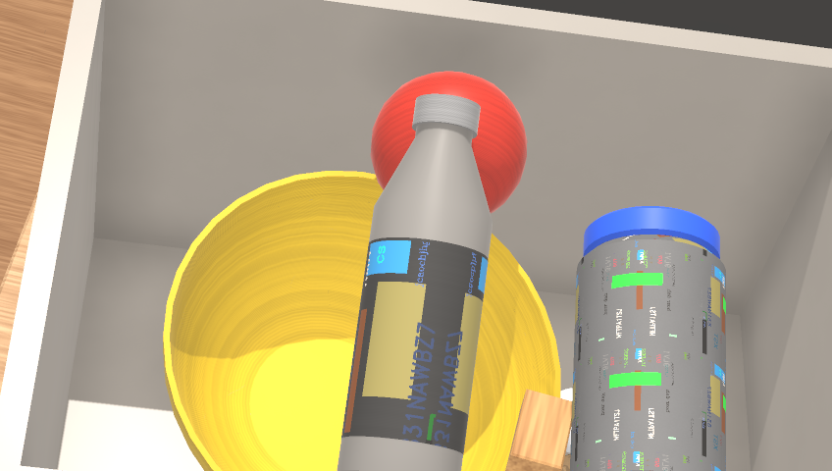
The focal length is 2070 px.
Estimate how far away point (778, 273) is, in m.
1.135
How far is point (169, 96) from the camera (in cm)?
106.8
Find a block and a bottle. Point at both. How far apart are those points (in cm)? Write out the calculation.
Block: at (541, 434), depth ≈ 96.9 cm
Bottle: at (421, 301), depth ≈ 90.4 cm
Difference across the image ≈ 8.5 cm
Depth difference = 96.9 − 90.4 = 6.5 cm
Total distance = √(difference across the image² + depth difference²) = √(8.5² + 6.5²) = 10.7 cm
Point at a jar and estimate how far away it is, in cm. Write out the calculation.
Position in the image: (650, 344)
Edge pixels: (574, 338), (725, 338)
Apparent size = 725 − 574 = 151 px
True size ≈ 7.0 cm
Distance = focal length × true size ÷ apparent size = 2070 × 7.0 ÷ 151 = 96.0 cm
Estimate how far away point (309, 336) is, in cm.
105.8
